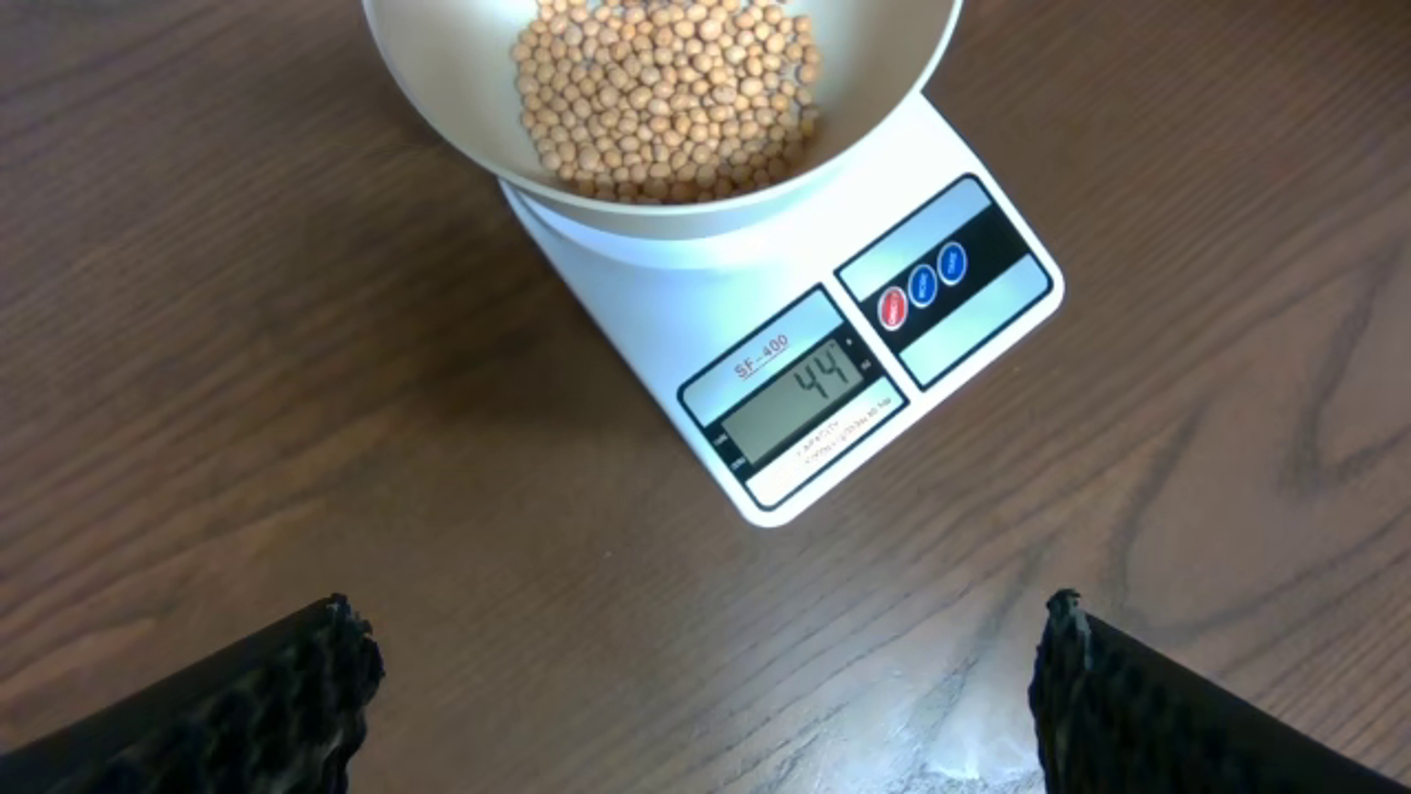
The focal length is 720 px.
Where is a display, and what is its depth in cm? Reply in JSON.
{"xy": [821, 378], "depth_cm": 25.9}
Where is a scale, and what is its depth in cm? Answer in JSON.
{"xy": [821, 318], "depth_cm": 26.1}
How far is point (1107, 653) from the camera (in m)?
0.085
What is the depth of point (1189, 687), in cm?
7.3
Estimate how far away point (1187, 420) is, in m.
0.276
